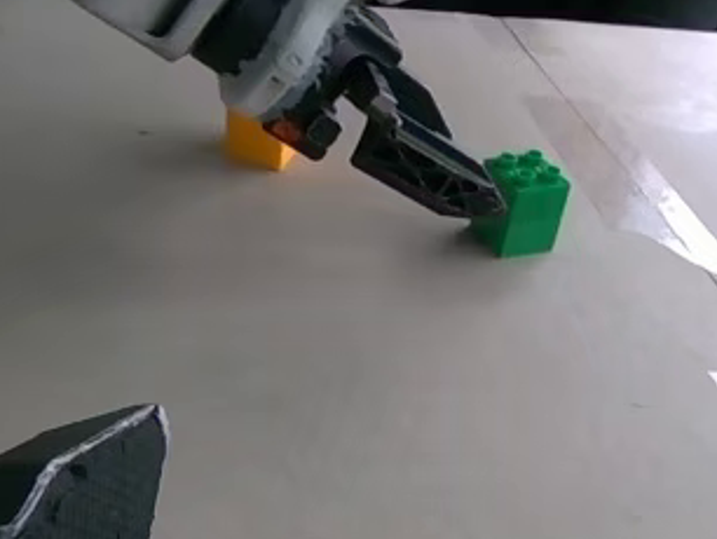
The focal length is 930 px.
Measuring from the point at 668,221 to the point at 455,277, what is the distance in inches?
5.58

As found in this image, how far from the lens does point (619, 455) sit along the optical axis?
32.3 cm

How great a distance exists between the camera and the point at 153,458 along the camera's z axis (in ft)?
0.316

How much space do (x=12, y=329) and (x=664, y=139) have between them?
394mm

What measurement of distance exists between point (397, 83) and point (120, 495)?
0.331m

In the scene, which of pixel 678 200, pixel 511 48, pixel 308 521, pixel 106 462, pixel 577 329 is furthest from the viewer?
pixel 511 48

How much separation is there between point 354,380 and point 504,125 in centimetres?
25.7

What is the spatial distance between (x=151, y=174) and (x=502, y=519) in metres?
0.239

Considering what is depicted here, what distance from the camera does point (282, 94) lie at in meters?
0.374

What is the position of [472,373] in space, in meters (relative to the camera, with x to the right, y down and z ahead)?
(0.043, 0.040, 0.348)

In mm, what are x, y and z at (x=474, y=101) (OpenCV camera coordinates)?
(71, -101, 564)

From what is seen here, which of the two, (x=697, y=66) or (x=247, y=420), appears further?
(x=697, y=66)

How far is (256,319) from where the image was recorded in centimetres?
35.5

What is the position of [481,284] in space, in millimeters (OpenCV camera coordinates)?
(53, 7, 399)

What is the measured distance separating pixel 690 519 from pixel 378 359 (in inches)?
4.88

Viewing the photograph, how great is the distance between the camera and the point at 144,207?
0.413 metres

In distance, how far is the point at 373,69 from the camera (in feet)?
1.284

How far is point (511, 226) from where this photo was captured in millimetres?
416

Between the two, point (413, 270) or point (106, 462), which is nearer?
point (106, 462)

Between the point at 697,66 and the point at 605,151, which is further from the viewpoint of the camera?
the point at 697,66

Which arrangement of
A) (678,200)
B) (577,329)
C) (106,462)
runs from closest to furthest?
(106,462) < (577,329) < (678,200)

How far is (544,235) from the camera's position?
1.402 feet

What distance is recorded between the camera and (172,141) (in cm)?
46.4
